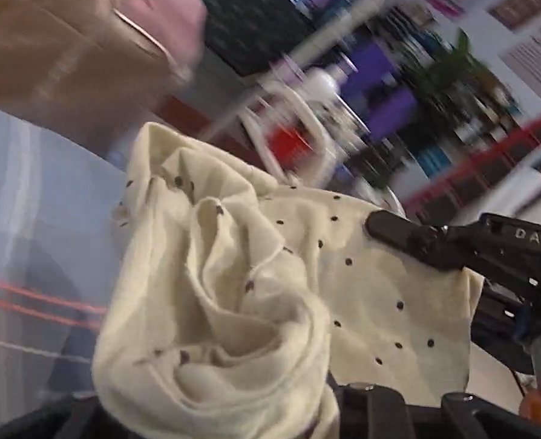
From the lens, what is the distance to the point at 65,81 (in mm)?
923

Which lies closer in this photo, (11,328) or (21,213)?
(11,328)

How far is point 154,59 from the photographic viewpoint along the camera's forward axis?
101.4 cm

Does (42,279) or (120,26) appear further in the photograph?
(120,26)

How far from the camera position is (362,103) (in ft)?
8.86

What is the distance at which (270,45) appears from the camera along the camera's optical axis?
11.879ft

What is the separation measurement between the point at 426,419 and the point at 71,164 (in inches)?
15.70

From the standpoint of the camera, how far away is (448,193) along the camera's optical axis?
2.71 meters

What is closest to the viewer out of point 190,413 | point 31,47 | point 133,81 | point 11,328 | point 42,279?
point 190,413

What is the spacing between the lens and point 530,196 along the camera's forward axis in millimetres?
2339

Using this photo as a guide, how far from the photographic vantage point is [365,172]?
3.665ft

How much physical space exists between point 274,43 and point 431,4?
1572 mm

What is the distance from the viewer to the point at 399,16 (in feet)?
12.29

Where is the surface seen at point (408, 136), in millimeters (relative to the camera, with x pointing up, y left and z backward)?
(579, -942, -2973)

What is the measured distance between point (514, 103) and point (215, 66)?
7.503ft

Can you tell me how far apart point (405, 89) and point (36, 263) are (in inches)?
107.03

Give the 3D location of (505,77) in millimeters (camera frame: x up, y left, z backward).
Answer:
(1117, -1780, -2989)

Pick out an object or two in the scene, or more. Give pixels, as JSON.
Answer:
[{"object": "cream garment", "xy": [241, 306]}]
